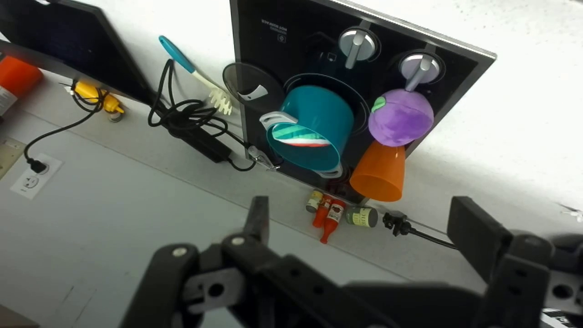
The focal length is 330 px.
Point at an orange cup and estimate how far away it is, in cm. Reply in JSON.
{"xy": [380, 173], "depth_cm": 46.0}
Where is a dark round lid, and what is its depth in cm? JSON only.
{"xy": [250, 79], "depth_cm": 52.2}
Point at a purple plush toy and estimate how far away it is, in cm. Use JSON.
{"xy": [401, 117], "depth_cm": 37.3}
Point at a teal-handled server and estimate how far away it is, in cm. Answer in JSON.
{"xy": [182, 58], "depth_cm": 54.7}
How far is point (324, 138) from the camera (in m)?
0.431
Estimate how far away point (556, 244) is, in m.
0.574
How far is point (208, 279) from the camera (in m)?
0.112
